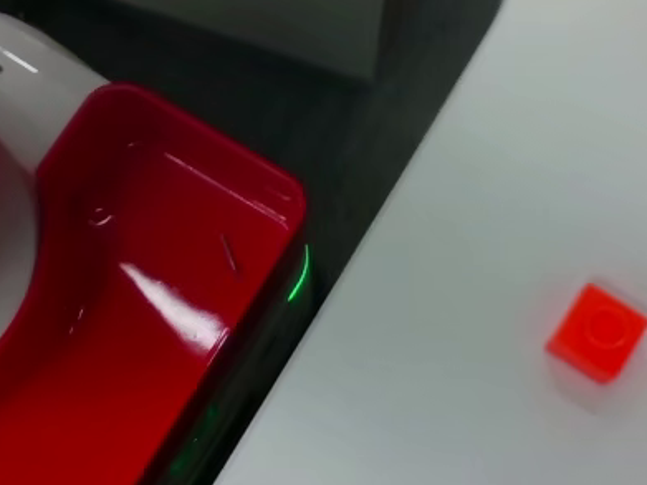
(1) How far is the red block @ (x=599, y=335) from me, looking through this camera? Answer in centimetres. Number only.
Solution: 21
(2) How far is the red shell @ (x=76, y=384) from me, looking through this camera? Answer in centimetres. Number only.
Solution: 74
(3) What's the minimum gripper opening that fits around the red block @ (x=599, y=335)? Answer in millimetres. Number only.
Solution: 16
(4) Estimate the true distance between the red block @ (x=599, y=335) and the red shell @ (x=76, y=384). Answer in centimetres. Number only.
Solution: 59
